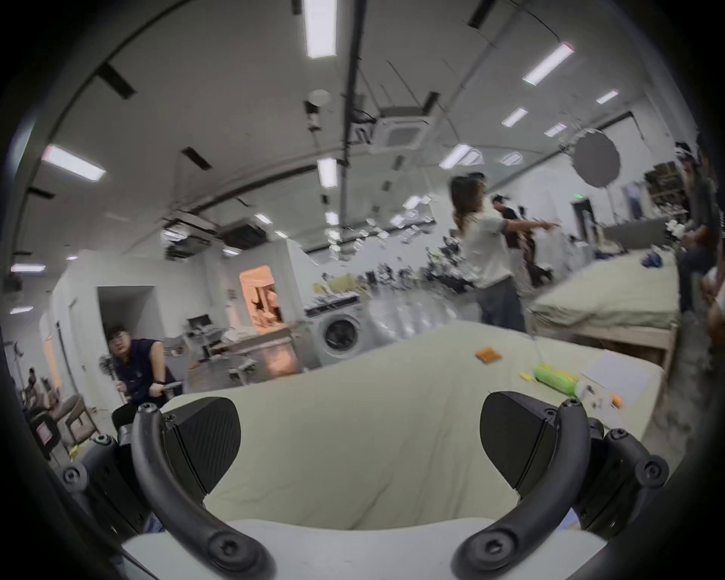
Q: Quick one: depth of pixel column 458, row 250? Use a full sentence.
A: Pixel column 458, row 250 has a depth from the camera of 4.78 m.
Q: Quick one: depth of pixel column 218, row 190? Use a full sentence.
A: Pixel column 218, row 190 has a depth from the camera of 5.44 m.
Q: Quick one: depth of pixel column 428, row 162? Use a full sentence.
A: Pixel column 428, row 162 has a depth from the camera of 6.76 m.
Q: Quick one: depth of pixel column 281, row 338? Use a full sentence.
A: Pixel column 281, row 338 has a depth from the camera of 2.15 m.
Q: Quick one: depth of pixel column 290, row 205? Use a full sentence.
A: Pixel column 290, row 205 has a depth from the camera of 8.39 m.
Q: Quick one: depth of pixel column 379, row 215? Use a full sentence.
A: Pixel column 379, row 215 has a depth from the camera of 9.08 m.
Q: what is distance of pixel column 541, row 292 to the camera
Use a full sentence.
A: Along the camera's viewing axis, pixel column 541, row 292 is 2.68 m out.
